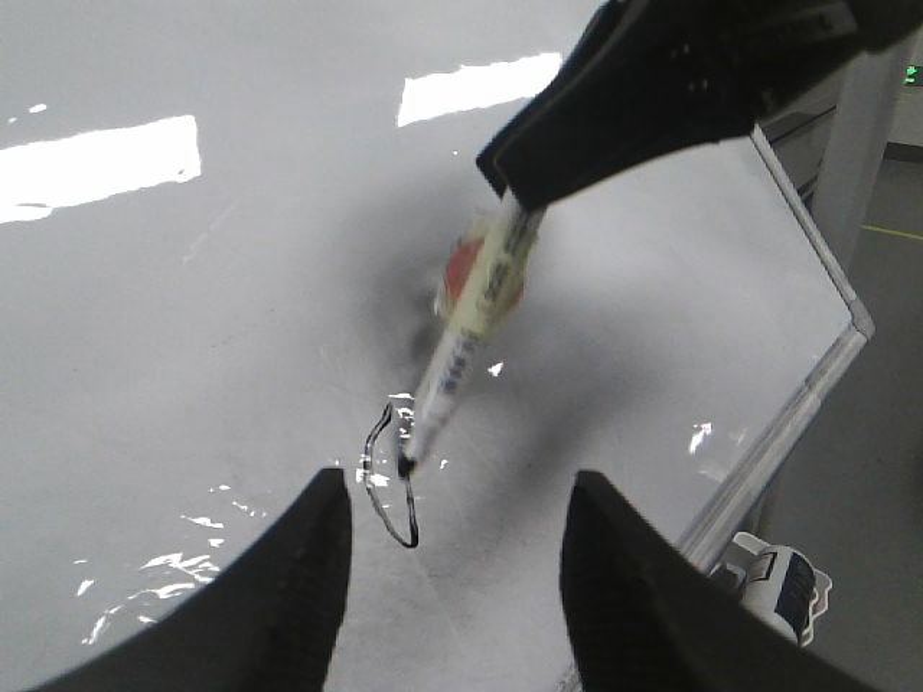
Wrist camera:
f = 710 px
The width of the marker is 1.4 centimeters.
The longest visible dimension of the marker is 10.2 centimeters.
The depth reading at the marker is 22.6 centimeters.
